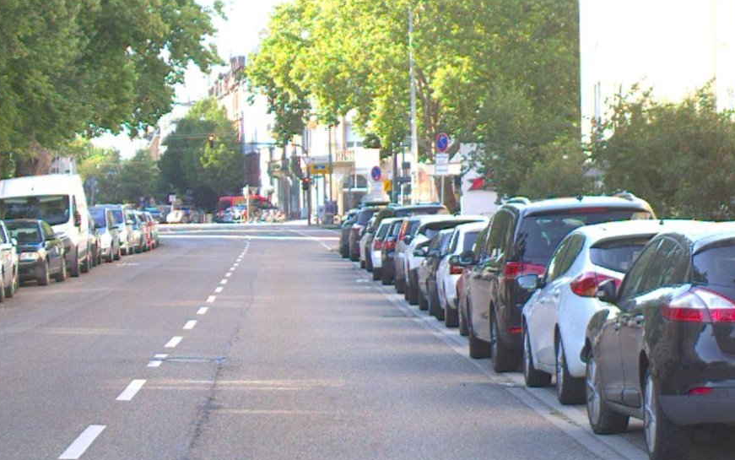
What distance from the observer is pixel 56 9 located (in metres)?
75.9

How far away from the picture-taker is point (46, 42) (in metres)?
76.5

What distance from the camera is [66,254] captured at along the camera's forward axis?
62.1m

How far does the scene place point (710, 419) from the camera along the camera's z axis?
17.2 meters

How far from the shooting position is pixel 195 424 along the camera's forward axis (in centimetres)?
2133

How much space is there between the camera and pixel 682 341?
57.5 feet

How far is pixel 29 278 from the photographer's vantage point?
171 feet

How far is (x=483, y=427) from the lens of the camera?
21375mm
